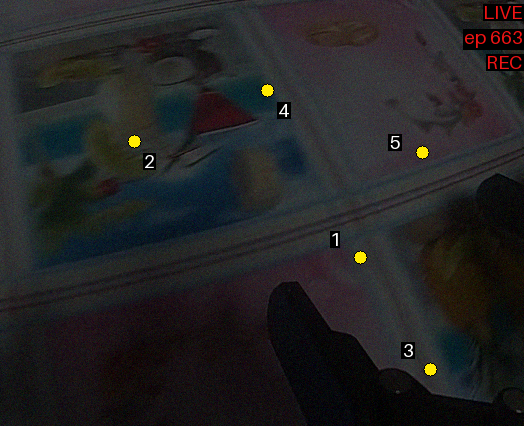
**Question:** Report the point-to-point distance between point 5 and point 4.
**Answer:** I'd say 8.3 centimetres.

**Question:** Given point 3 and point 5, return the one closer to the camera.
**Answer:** Point 3 is the nearer one.

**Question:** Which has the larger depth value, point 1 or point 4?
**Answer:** The more distant is point 4.

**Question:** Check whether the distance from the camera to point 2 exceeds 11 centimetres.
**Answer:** yes

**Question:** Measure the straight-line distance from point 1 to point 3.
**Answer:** Close to 5.4 centimetres.

